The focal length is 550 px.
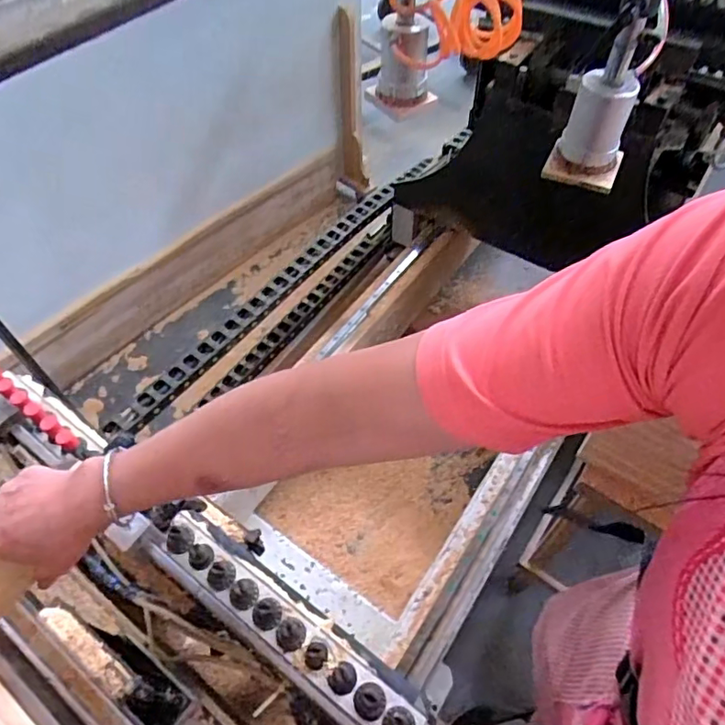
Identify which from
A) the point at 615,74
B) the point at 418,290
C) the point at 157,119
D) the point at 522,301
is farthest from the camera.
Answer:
the point at 418,290

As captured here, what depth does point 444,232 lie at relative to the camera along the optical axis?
1647 mm

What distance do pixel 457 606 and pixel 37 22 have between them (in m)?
1.081

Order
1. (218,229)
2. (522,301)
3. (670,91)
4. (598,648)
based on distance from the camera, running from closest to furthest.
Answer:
(522,301), (598,648), (670,91), (218,229)

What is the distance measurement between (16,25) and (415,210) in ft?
5.000

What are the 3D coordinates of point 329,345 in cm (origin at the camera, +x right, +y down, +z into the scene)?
(-8.4, -4.4, 139.8)

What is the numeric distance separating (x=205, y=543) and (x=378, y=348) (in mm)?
368

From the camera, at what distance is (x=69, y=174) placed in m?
1.524

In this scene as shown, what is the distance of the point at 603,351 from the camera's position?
264 millimetres

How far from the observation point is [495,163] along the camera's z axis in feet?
4.810

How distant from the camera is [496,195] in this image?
1.549m

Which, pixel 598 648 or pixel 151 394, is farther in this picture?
pixel 151 394

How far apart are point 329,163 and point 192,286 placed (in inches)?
28.33

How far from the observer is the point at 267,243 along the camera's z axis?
1.962 meters

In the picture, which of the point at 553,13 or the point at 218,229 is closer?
the point at 553,13

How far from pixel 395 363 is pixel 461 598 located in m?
0.873

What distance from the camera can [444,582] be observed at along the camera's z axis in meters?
1.082

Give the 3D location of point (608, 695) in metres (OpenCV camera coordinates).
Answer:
(0.197, 0.266, 0.453)

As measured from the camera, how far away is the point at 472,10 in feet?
2.430

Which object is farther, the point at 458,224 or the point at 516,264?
the point at 516,264

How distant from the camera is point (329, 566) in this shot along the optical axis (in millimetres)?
1336

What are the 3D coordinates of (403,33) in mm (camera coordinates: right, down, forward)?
(58, -472, 770)

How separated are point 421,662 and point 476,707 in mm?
297
